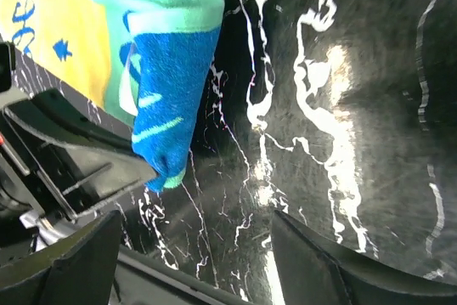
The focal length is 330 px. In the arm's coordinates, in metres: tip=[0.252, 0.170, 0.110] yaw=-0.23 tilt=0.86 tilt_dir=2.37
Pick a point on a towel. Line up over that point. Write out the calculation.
Towel: at (73, 20)
Spot straight below the gripper: (305, 152)
Gap right in the image: about -0.250 m
Gap up in the image: about 0.073 m
Image right, in the arm's axes = (cos(yaw), sin(yaw)) = (cos(-0.23), sin(-0.23)) = (0.974, -0.228)
Image up, in the arm's axes = (-sin(yaw), cos(yaw)) = (0.228, 0.974)
Move = gap right * image right + gap up * image up = -0.250 * (0.974, -0.228) + 0.073 * (0.228, 0.974) = (-0.227, 0.128) m
Goal = tip + move = (0.252, 0.170) + (-0.227, 0.128) = (0.025, 0.298) m
Distance to move = sqrt((-0.227)^2 + 0.128^2) = 0.261 m
Lined up already (within 0.02 m)? 0.261 >= 0.02, so no
